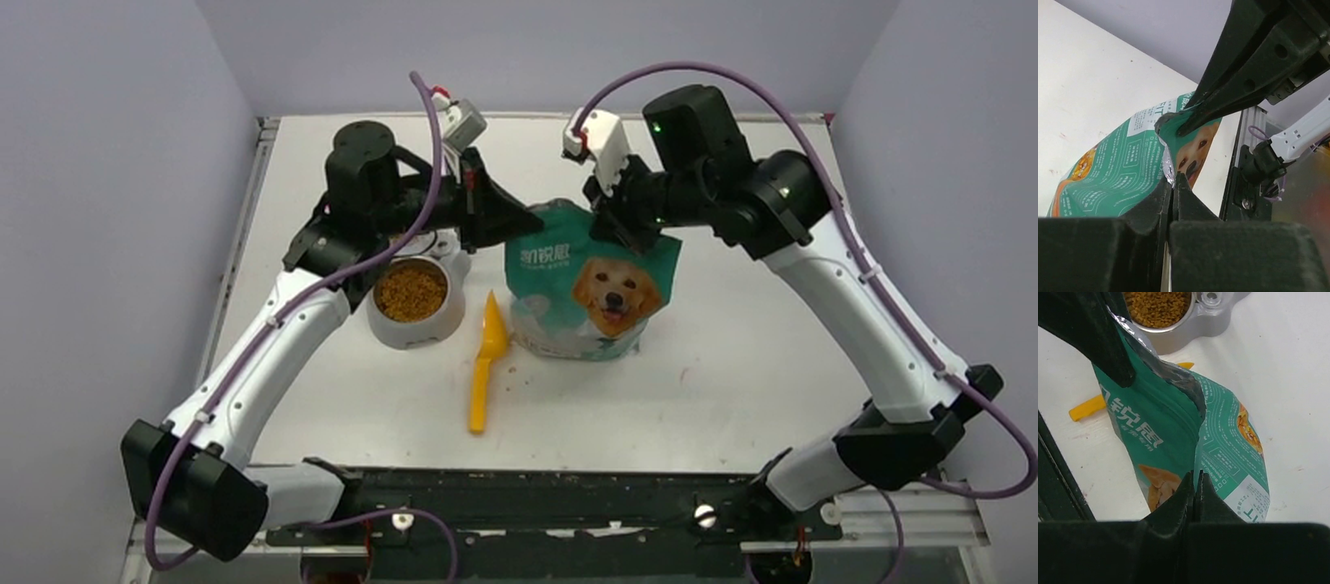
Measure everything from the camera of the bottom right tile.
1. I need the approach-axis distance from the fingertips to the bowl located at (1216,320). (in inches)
Still 14.2 in.
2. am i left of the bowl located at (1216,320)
Yep
